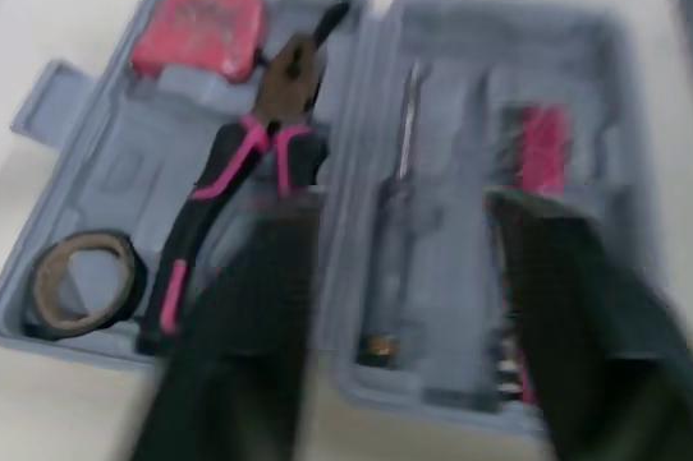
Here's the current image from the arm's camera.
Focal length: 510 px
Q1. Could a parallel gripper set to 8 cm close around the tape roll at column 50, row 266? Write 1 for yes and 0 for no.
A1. 1

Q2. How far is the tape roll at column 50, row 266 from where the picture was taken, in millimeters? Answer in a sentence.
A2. The estimated depth of the tape roll at column 50, row 266 from the camera is 199 mm.

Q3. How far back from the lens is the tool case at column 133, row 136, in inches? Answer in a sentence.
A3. Looking through the camera, the tool case at column 133, row 136 is about 9 in away.

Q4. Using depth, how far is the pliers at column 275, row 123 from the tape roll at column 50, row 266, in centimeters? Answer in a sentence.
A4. The direct distance between the pliers at column 275, row 123 and the tape roll at column 50, row 266 works out to 11 cm.

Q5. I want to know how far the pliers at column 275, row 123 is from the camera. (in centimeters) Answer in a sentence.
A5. Relative to the camera, the pliers at column 275, row 123 sits at a depth of 23 cm.

